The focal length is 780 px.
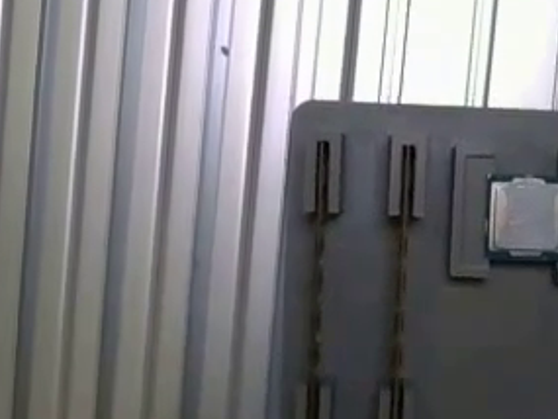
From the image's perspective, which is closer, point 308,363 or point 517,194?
point 517,194

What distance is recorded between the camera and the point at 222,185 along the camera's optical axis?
1.177ft

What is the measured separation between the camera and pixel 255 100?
35.6 cm

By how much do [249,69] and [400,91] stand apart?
0.069m

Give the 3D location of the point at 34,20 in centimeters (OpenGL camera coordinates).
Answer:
(-11.1, 8.6, -36.6)

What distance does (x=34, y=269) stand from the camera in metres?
0.372

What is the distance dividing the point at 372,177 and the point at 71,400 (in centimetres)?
17.5

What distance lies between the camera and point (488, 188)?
328mm

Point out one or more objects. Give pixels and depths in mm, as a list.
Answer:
- grey fixture tray (502,396): 339 mm
- square processor chip (527,216): 324 mm

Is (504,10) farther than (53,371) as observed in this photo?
No

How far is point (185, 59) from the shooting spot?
0.360 meters

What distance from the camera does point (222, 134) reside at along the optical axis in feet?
1.176

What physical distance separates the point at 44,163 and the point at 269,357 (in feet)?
0.450

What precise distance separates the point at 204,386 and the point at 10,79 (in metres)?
0.167

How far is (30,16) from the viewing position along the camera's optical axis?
0.366 meters

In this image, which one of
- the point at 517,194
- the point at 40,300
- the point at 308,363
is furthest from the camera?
the point at 40,300

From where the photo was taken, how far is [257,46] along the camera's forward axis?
1.167 ft

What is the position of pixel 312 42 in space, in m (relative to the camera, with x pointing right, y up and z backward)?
(0.016, 0.076, -0.353)
